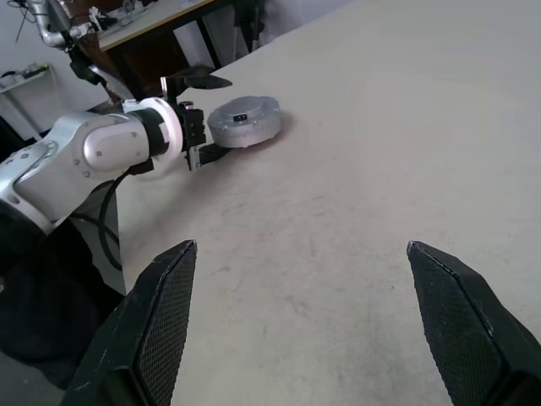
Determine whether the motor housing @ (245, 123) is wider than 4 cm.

Yes

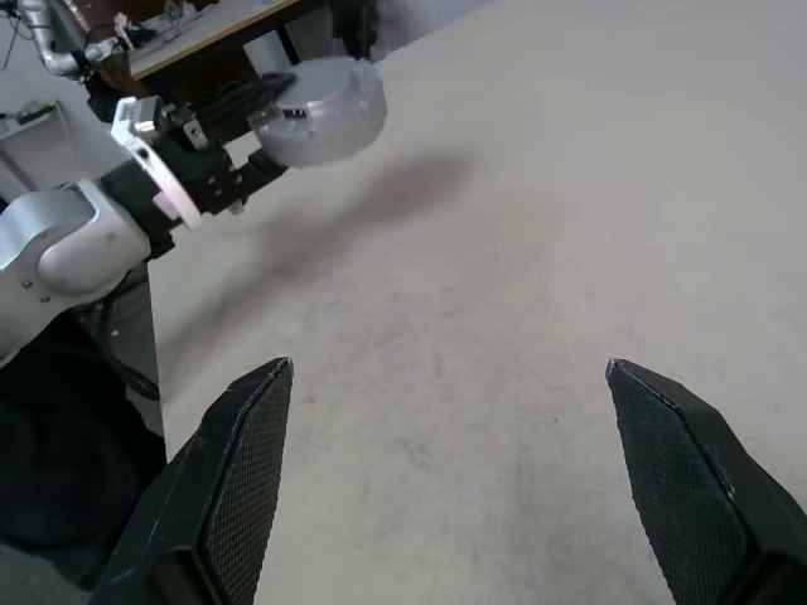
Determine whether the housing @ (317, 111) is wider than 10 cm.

No

